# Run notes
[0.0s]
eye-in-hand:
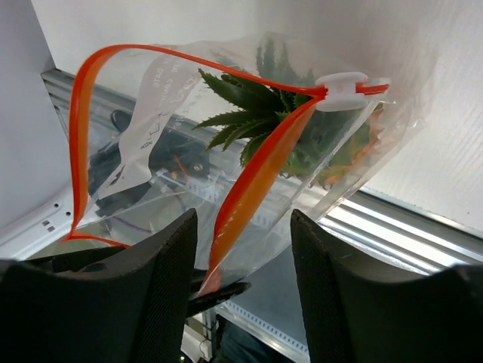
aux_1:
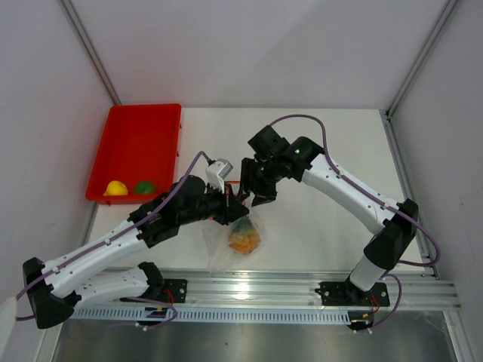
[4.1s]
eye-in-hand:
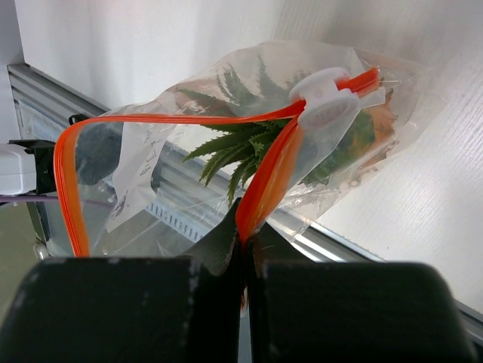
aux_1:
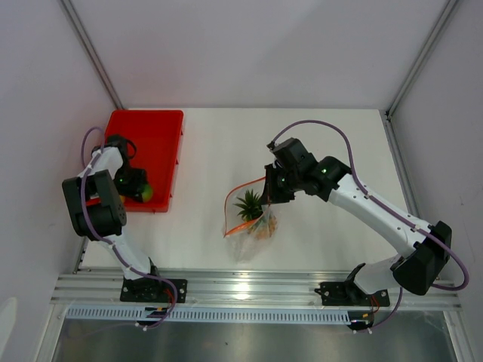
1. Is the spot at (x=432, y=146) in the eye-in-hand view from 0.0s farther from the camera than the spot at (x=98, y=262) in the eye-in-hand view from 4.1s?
yes
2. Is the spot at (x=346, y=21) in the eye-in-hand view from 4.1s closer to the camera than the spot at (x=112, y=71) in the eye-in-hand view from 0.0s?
yes
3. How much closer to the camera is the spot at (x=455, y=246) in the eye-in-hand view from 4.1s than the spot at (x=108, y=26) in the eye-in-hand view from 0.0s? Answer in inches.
5.2 inches
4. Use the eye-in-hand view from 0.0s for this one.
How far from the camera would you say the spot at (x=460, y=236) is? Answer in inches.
approx. 13.3 inches
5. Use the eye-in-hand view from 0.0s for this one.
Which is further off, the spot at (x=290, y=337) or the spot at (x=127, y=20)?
the spot at (x=290, y=337)
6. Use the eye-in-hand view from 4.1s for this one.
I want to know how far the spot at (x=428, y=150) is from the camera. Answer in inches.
approx. 11.1 inches
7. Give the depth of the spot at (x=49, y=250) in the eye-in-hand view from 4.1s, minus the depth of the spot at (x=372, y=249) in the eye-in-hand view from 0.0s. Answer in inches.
30.6 inches
